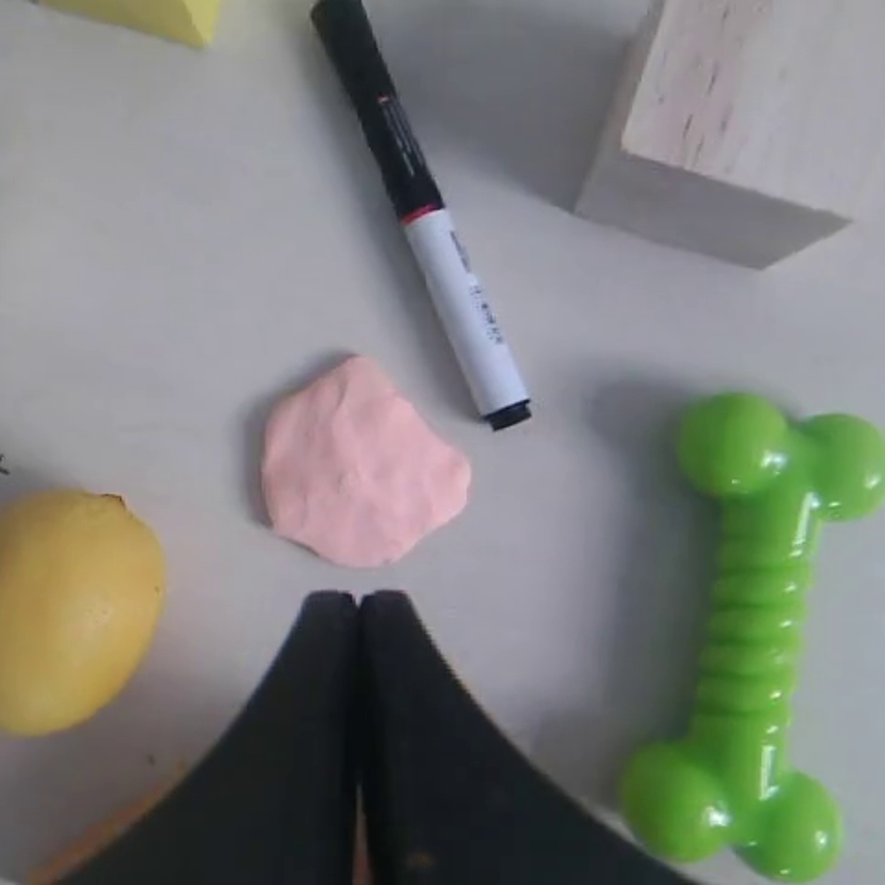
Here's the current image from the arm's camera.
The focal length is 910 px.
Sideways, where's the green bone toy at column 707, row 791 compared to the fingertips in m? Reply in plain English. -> Taken left-right from the claw, the green bone toy is located 0.096 m right.
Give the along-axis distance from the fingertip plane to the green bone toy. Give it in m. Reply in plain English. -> In the pointing direction, the distance still to close between the jaws and the green bone toy is 0.095 m.
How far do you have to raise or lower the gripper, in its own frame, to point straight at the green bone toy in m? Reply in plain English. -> The up/down move of the end effector in its own frame that lines it up with the green bone toy is 0.111 m down.
